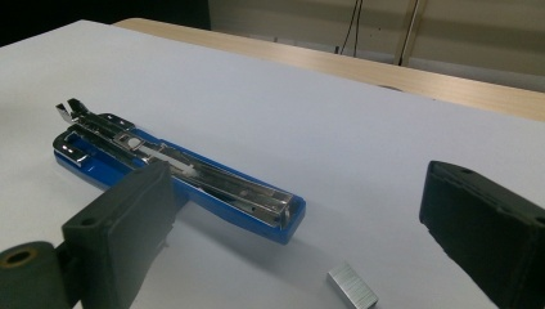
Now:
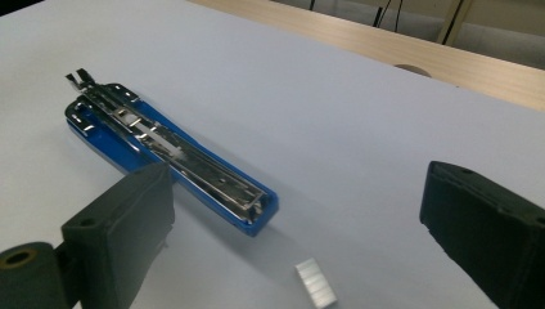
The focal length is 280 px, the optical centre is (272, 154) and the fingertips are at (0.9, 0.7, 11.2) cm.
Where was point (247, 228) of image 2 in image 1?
[279, 234]
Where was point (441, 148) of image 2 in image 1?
[434, 153]
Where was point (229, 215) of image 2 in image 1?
[259, 224]
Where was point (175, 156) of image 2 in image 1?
[189, 174]
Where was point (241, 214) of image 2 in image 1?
[272, 221]
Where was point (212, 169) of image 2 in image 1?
[231, 181]
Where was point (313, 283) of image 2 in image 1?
[350, 287]
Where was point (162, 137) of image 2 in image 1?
[171, 156]
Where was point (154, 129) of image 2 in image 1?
[161, 150]
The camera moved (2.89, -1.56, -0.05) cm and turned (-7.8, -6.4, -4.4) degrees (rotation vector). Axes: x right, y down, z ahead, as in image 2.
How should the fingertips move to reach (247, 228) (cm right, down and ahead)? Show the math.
Same point in image 1: (279, 234)
Lens distortion: small
Without the rotation = (279, 234) rotated by (7.8, 6.4, 4.4) degrees = (305, 196)
Disparity in x = 305 − 247 = 58 px
Pixels from centre = 305 − 272 = 33 px
Depth = (focal length × move right − pixels from centre × move ahead) ÷ disparity = (280 × 2.89 − 33 × (-0.05)) ÷ 58 = (809.2 − (-1.65)) ÷ 58 = 810.85 ÷ 58 = 14.0 cm
Right of the camera = (x − centre x) × depth ÷ focal length = (247 − 272) × 14.0 ÷ 280 = -1.2 cm
Down from the camera = (y − centre y) × depth ÷ focal length = (228 − 154) × 14.0 ÷ 280 = 3.7 cm
Offset = (right, down, depth) − fingertips = (-1.2, 3.7, 14.0) − (0.9, 0.7, 11.2) = (-2.1, 3.0, 2.8) cm
Is that point where the fingertips would close? no
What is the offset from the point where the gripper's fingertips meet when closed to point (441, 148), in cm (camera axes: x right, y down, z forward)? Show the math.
Same point in image 1: (434, 153)
Lens distortion: small
Without the rotation = (434, 153) rotated by (7.8, 6.4, 4.4) degrees = (481, 128)
Disparity in x = 481 − 441 = 40 px
Pixels from centre = 481 − 272 = 209 px
Depth = (focal length × move right − pixels from centre × move ahead) ÷ disparity = (280 × 2.89 − 209 × (-0.05)) ÷ 40 = (809.2 − (-10.45)) ÷ 40 = 819.65 ÷ 40 = 20.5 cm
Right of the camera = (x − centre x) × depth ÷ focal length = (441 − 272) × 20.5 ÷ 280 = 12.4 cm
Down from the camera = (y − centre y) × depth ÷ focal length = (148 − 154) × 20.5 ÷ 280 = -0.4 cm
Offset = (right, down, depth) − fingertips = (12.4, -0.4, 20.5) − (0.9, 0.7, 11.2) = (11.5, -1.1, 9.3) cm
Is that point where the fingertips would close? no
